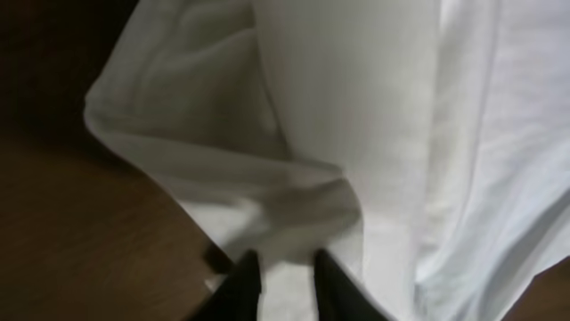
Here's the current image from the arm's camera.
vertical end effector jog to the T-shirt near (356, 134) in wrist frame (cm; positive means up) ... +2.7
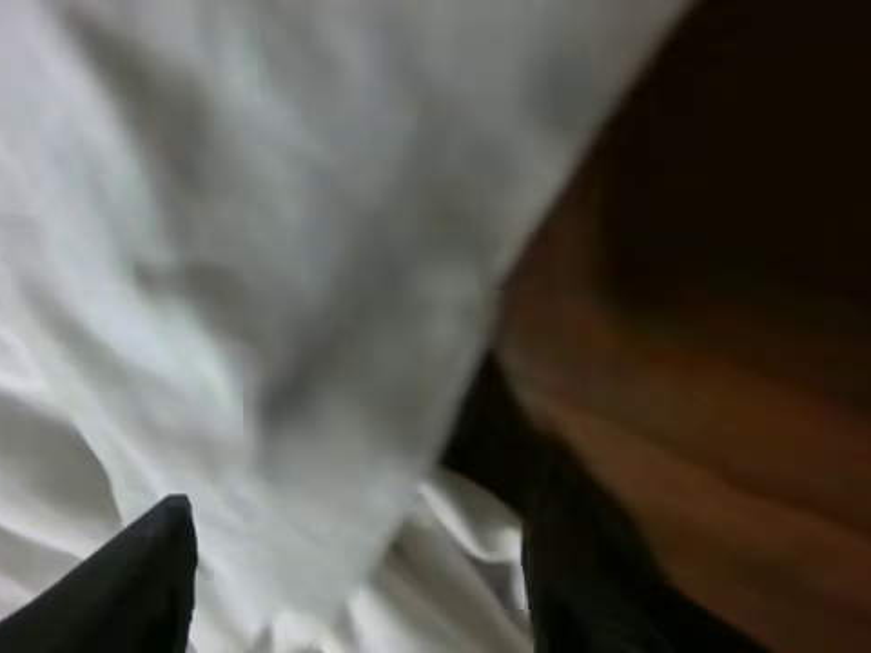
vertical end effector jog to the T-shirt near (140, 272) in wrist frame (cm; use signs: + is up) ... +2.5
